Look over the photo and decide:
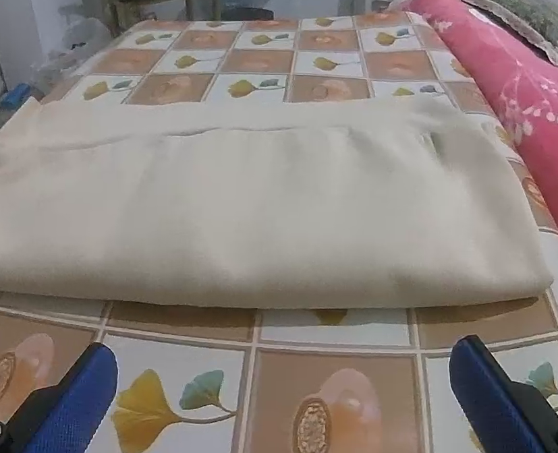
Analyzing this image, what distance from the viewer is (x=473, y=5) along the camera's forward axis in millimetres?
710

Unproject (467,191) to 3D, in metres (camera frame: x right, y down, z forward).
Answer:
(0.148, -0.028, 0.303)

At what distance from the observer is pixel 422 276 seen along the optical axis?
0.792 feet

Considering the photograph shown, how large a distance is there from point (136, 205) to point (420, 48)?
1.677ft

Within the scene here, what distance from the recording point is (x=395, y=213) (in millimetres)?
268

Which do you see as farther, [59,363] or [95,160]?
[95,160]

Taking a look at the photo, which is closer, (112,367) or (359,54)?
(112,367)

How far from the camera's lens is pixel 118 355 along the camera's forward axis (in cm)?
23.7

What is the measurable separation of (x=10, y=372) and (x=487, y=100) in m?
0.580

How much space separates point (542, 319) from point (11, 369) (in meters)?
0.354

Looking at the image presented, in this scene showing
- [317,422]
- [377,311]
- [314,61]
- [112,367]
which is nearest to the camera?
[112,367]

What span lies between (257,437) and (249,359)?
5.0 centimetres

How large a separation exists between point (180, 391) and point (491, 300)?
0.201 metres

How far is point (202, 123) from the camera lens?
15.25 inches

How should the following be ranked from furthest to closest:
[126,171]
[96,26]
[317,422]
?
[96,26], [126,171], [317,422]

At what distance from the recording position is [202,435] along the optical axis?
203 millimetres

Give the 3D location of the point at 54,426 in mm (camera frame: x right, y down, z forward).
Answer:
(-47, 42, 71)

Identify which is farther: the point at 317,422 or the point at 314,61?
the point at 314,61

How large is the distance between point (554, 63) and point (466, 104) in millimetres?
274

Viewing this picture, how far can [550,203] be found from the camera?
0.325 metres

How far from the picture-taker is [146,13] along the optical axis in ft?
6.125

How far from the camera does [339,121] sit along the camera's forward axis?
0.362m

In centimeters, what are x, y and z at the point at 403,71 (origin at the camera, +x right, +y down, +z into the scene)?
(17.3, -21.6, 53.4)
